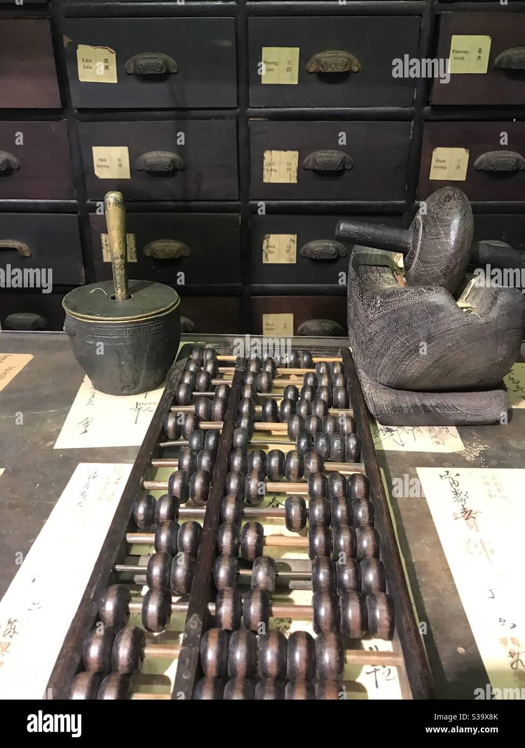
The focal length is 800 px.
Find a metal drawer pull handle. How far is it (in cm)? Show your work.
Location: (333, 62)
Opposite edges: (306, 63), (359, 62)
Size in pixels = sqrt((359 - 306)^2 + (63 - 62)^2) = 53 px
True size ≈ 6.4 cm
Distance = focal length * true size / size in pixels = 800 * 6.4 / 53 = 96.6 cm
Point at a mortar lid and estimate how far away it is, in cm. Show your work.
Location: (120, 310)
Opposite edges: (62, 304), (179, 298)
Size in pixels = sqrt((179 - 62)^2 + (304 - 298)^2) = 117 px
True size ≈ 12.8 cm
Distance = focal length * true size / size in pixels = 800 * 12.8 / 117 = 87.5 cm
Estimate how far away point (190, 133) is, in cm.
101.6
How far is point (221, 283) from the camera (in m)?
1.103
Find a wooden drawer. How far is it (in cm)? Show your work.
Location: (152, 63)
Opposite edges: (67, 60), (235, 64)
Size in pixels = sqrt((235 - 67)^2 + (64 - 60)^2) = 168 px
True size ≈ 20.6 cm
Distance = focal length * true size / size in pixels = 800 * 20.6 / 168 = 98.1 cm
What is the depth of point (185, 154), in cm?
102.9
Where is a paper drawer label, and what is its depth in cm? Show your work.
Location: (469, 54)
Opposite edges: (448, 60), (490, 46)
Size in pixels = sqrt((490 - 448)^2 + (60 - 46)^2) = 44 px
True size ≈ 5.2 cm
Distance = focal length * true size / size in pixels = 800 * 5.2 / 44 = 94.5 cm
